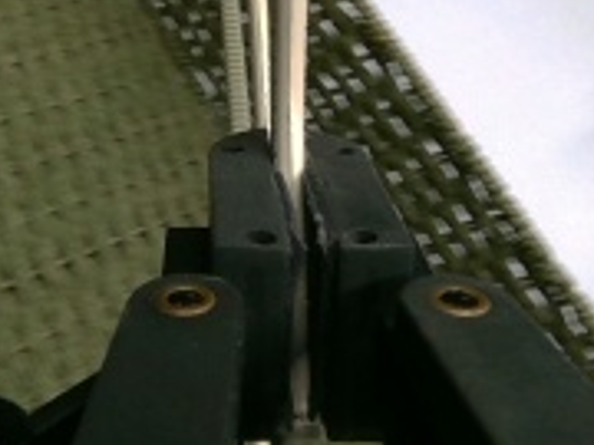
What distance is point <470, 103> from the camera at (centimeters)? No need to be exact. Close to 47 cm.
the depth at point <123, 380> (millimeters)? Point <123, 380> sits about 63 mm away.
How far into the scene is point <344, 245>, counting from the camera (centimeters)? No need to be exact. Roughly 8 cm from the viewpoint.
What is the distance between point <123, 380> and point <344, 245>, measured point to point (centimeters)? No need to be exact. I get 3 cm.
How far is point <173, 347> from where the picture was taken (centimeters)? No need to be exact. That's 7 cm.
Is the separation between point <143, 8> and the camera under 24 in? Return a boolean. True
